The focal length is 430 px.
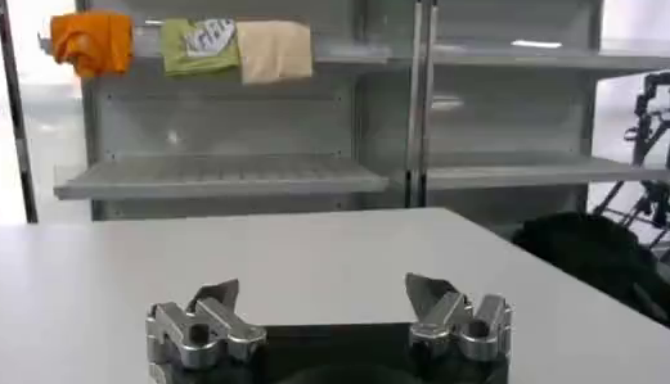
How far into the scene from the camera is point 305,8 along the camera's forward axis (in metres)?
1.50

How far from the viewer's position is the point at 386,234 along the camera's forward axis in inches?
22.82

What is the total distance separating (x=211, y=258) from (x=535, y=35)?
166.3cm

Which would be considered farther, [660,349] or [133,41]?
[133,41]

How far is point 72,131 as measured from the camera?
4.561ft

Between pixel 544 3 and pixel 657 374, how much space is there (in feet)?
5.56

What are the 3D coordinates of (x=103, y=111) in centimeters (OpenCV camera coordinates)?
(-78.4, -27.3, 140.2)

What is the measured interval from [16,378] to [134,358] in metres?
0.07

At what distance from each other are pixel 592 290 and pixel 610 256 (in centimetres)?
102.1

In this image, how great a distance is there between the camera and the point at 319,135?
1.58m

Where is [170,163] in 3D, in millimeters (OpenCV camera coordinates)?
(-537, -91, 1361)

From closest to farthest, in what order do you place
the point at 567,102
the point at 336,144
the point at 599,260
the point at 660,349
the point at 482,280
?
the point at 660,349, the point at 482,280, the point at 599,260, the point at 336,144, the point at 567,102

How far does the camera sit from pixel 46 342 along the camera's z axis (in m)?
0.31

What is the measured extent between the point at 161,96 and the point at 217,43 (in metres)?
0.46

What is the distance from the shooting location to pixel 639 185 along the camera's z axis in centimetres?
194.5

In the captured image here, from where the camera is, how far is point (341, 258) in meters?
0.49

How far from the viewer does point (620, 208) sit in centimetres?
188.0

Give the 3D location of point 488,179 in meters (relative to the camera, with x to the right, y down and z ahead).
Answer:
(0.476, -0.039, 1.354)

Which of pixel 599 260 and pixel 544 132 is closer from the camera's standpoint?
pixel 599 260

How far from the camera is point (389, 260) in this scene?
0.49 metres

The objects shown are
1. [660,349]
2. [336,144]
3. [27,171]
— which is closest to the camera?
[660,349]

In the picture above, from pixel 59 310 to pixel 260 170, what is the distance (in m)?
0.98
